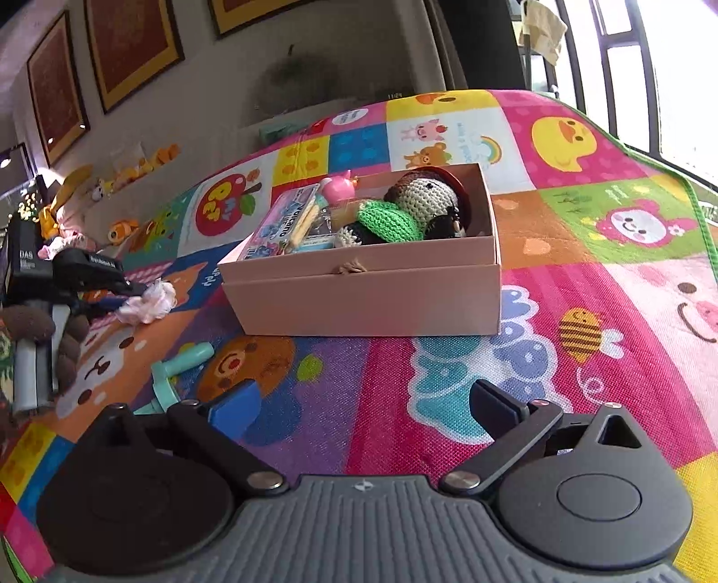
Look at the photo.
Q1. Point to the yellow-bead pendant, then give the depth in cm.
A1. This image doesn't seem to have a yellow-bead pendant in it.

Q2. Between pixel <399, 440> and pixel <349, 80>, what's closest to the camera?
A2. Pixel <399, 440>

Q3. Locate the pink box and estimate the distance from the camera (cm).
A3. <364, 298>, 21.2 centimetres

